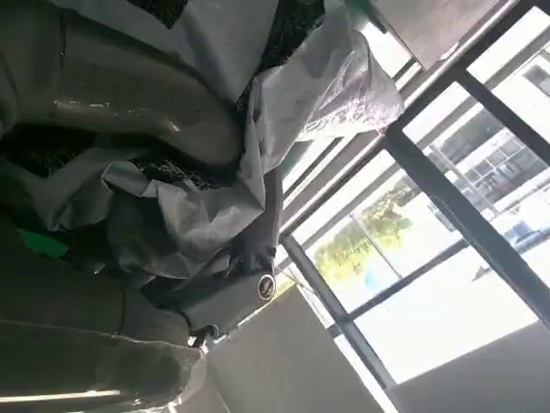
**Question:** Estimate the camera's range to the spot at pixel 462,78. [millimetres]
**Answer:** Its depth is about 2542 mm.

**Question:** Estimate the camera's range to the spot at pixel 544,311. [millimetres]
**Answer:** Its depth is about 2323 mm.

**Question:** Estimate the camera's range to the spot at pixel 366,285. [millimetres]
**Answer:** Its depth is about 2981 mm.

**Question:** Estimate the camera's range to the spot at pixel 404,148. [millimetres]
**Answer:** Its depth is about 2762 mm.

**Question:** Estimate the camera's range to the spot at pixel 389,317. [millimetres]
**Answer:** Its depth is about 2866 mm.

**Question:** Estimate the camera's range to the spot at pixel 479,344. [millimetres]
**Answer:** Its depth is about 2471 mm.

